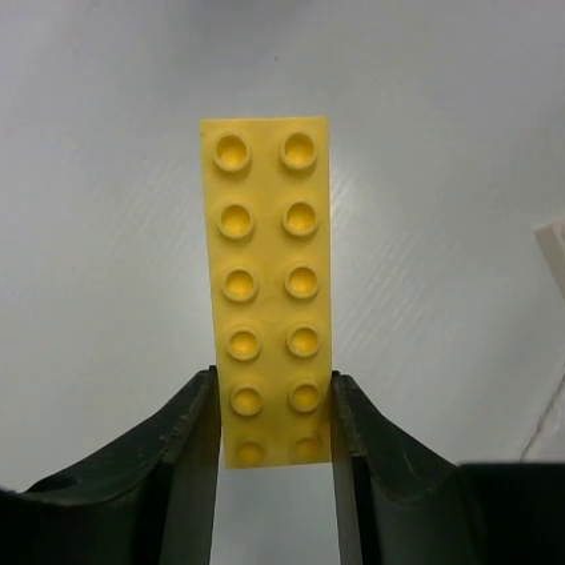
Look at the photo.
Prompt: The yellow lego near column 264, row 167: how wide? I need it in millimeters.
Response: 31 millimeters, roughly.

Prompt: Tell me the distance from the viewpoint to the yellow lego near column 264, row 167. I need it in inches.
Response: The yellow lego near column 264, row 167 sits about 5.2 inches away.

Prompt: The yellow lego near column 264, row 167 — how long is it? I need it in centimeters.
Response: I'd say 9.4 centimeters.

